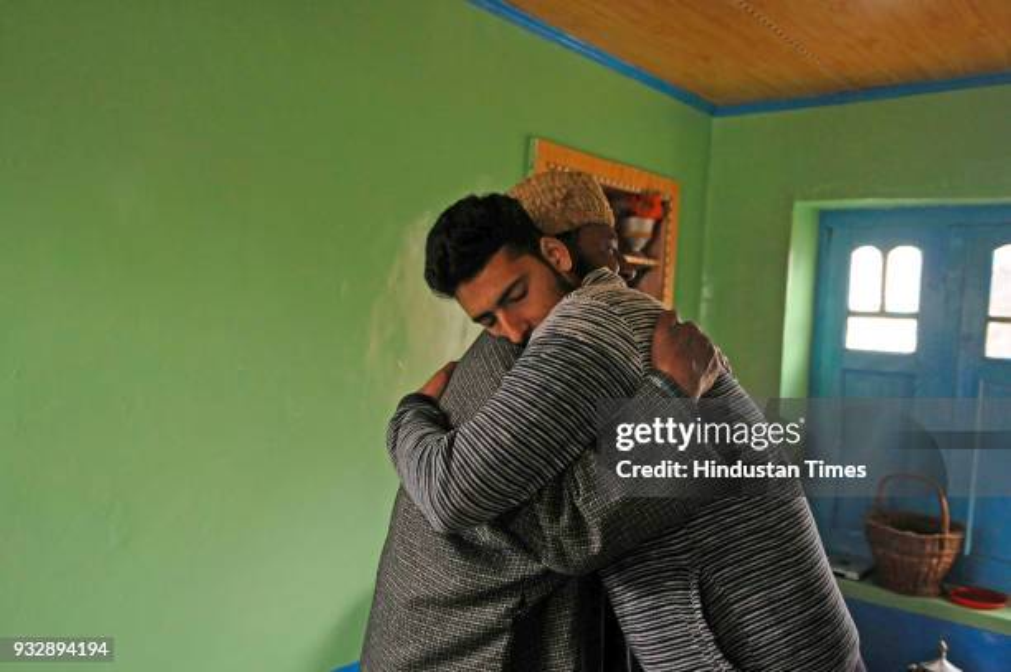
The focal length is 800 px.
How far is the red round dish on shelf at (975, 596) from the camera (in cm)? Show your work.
Endpoints: (947, 593), (1010, 602)
Real size ≈ 19.6 cm
Size in the image = sqrt((1010 - 947)^2 + (602 - 593)^2) = 64 px
Depth = focal length * real size / size in the image = 800 * 19.6 / 64 = 245.0 cm
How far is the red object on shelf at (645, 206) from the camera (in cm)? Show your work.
Endpoints: (631, 206), (664, 206)
Real size ≈ 10.9 cm
Size in the image = 664 - 631 = 33 px
Depth = focal length * real size / size in the image = 800 * 10.9 / 33 = 264.2 cm
